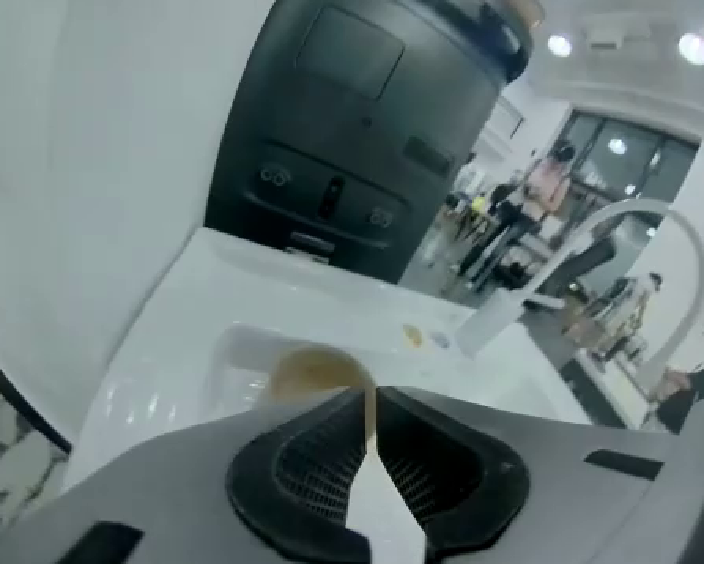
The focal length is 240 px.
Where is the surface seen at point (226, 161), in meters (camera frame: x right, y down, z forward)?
(-0.233, -0.218, 0.384)

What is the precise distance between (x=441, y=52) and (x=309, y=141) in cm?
29.3

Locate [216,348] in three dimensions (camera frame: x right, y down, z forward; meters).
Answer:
(-0.126, 0.063, 0.205)

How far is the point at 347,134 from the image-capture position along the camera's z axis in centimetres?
38.6

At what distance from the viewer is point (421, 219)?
52.2 cm

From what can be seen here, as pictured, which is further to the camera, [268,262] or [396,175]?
[396,175]

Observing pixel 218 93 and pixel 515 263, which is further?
pixel 515 263

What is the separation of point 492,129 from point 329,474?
20.972 ft

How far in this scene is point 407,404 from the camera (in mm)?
88

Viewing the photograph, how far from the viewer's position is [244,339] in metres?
0.233

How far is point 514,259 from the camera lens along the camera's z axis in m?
1.576

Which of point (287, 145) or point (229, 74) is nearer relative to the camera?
point (229, 74)

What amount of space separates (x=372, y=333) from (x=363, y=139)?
13.28 inches

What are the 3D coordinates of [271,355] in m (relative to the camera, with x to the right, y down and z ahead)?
(-0.087, 0.079, 0.249)

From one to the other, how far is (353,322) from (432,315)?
15.5cm

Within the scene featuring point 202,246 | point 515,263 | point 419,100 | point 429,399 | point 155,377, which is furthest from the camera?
point 515,263

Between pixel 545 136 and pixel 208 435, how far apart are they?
6699mm

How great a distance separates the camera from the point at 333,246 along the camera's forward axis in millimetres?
522

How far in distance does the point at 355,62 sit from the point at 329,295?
384mm

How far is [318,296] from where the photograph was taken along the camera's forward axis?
30.8 centimetres

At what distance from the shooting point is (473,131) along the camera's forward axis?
16.71 inches

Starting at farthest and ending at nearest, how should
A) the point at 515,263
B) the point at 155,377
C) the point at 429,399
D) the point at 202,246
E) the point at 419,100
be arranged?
the point at 515,263 → the point at 419,100 → the point at 202,246 → the point at 155,377 → the point at 429,399

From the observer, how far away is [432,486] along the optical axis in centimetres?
6.8
